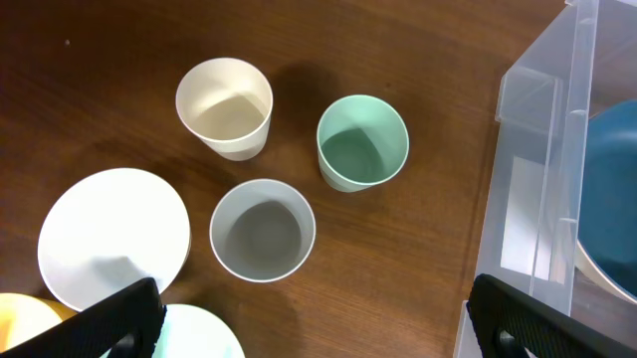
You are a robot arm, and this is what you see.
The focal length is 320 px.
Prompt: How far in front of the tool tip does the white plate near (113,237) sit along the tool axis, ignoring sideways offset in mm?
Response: ~181 mm

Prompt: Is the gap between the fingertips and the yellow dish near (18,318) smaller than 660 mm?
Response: yes

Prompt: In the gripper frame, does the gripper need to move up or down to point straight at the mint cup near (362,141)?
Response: down

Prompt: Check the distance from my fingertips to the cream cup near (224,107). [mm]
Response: ~269 mm

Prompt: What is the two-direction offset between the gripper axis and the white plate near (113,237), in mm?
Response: left: 198 mm, down: 113 mm

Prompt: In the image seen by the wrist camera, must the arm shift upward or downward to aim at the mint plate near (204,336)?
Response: down

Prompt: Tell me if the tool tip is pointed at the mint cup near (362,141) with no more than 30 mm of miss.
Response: no

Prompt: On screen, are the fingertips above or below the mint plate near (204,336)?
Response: above

